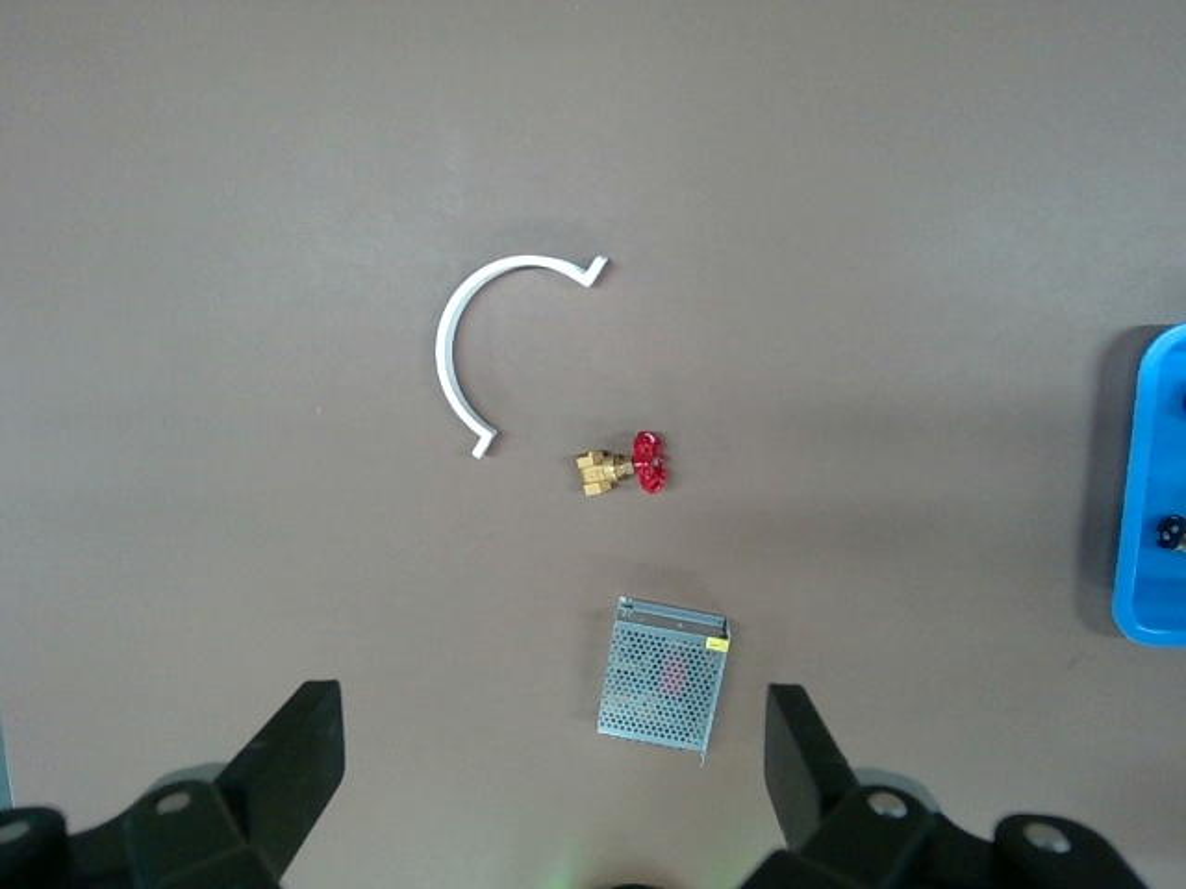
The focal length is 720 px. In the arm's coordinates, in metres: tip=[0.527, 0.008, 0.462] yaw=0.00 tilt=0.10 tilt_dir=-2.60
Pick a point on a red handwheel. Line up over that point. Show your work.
Red handwheel: pixel (649, 445)
Going straight down, the gripper lands at: (633, 454)
Error right in the picture: about 0.012 m
Error up in the picture: about 0.006 m
Picture right, in the arm's axes = (cos(yaw), sin(yaw)) = (cos(0.00), sin(0.00)) = (1.000, 0.000)
Picture up, in the arm's axes = (-sin(yaw), cos(yaw)) = (0.000, 1.000)
Move = error right * picture right + error up * picture up = 0.012 * (1.000, 0.000) + 0.006 * (0.000, 1.000) = (0.012, 0.006) m
New position = tip + move = (0.527, 0.008) + (0.012, 0.006) = (0.539, 0.014) m
Distance to move = sqrt(0.012^2 + 0.006^2) = 0.013 m
Already lined up (within 0.02 m)? 0.013 < 0.02, so yes
